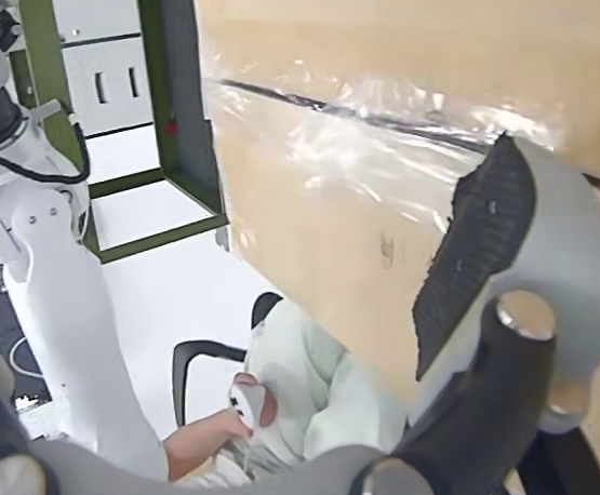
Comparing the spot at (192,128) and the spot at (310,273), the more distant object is the spot at (192,128).
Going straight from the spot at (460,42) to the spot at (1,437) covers 14.0 centimetres.
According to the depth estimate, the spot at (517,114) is 14.0 centimetres from the camera.
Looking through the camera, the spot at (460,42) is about 14.4 centimetres away.
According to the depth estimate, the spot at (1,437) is 6.6 centimetres from the camera.
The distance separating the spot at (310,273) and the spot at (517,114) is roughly 14.1 centimetres.
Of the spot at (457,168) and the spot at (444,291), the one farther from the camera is the spot at (457,168).
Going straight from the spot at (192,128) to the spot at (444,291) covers 107.1 centimetres.
